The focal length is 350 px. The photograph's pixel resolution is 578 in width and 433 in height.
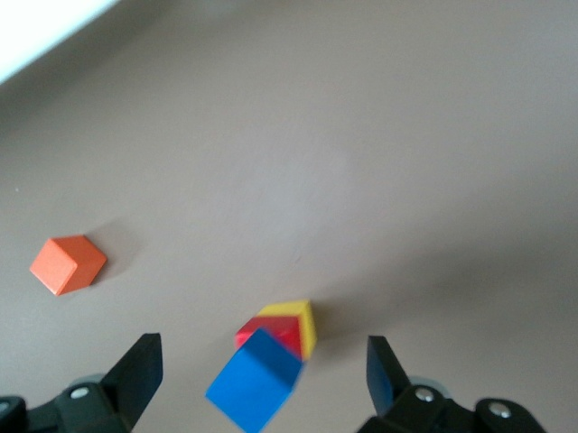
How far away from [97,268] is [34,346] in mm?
160

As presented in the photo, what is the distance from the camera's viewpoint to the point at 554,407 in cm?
34.0

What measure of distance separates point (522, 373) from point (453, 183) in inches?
7.94

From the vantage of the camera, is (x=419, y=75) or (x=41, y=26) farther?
(x=41, y=26)

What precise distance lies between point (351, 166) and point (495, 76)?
163mm

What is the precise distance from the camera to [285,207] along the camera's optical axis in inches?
15.26

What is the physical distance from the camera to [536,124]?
334 millimetres

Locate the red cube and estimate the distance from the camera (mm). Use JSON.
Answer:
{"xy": [270, 330], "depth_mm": 301}

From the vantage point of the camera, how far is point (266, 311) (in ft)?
1.229

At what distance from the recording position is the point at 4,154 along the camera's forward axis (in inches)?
18.26

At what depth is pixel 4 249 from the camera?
471 millimetres

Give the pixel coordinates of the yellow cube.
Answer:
[309, 334]

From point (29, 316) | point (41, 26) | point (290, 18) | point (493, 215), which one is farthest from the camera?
point (29, 316)

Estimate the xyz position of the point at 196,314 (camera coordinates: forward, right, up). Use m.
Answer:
(0.413, -0.112, -0.115)

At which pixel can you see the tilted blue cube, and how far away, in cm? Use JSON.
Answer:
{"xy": [254, 379], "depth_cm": 23.8}

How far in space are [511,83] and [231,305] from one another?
37.2cm

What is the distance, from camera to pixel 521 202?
339 millimetres

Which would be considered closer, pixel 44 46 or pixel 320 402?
pixel 320 402

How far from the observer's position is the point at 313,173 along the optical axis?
1.247 feet

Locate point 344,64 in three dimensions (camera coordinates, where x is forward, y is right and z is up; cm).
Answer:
(36.9, 5.6, 16.3)
